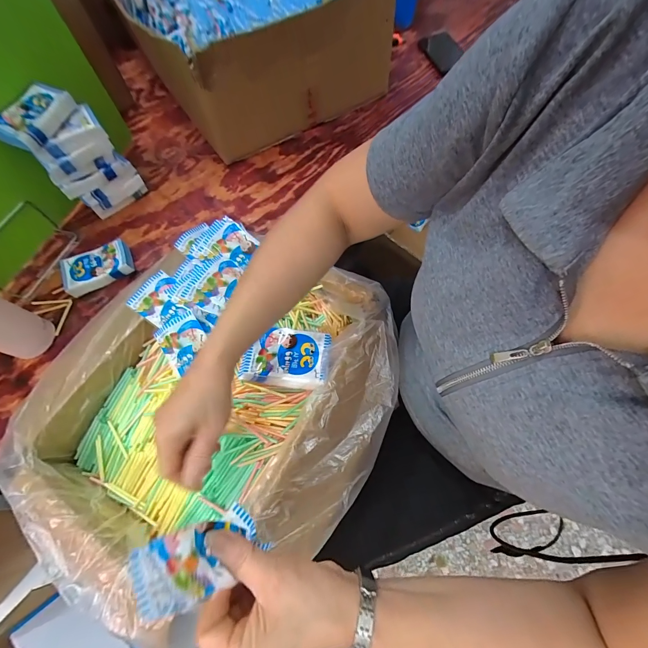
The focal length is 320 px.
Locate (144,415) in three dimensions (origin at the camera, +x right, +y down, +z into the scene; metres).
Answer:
(-0.244, 0.125, 0.429)

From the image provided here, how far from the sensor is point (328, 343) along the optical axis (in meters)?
0.424

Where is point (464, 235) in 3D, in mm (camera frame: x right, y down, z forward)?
(105, -66, 236)

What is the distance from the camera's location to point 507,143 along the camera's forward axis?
0.191 metres

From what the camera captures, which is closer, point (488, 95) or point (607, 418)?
point (607, 418)

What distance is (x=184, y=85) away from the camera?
1.981ft

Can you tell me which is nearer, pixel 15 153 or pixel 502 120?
pixel 502 120

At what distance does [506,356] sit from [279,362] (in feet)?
0.883

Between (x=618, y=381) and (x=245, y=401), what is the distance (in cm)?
35.9

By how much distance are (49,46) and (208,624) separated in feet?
3.087

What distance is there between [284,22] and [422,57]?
454 mm

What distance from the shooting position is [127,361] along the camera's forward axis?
1.459ft

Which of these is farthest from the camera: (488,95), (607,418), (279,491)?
(279,491)

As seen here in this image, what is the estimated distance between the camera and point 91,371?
409mm

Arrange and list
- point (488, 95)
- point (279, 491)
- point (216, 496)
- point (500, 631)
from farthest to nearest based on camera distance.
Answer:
1. point (216, 496)
2. point (279, 491)
3. point (500, 631)
4. point (488, 95)

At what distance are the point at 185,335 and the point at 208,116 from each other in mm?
487

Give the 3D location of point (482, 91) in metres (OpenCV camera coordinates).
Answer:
(0.097, -0.141, 0.192)

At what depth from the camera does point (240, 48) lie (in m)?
0.522

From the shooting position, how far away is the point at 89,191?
0.574 m

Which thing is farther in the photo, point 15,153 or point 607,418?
point 15,153

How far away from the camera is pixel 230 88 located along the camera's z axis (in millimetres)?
571

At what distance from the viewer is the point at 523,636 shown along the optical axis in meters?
0.225

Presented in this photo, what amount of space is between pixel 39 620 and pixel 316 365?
2.137ft
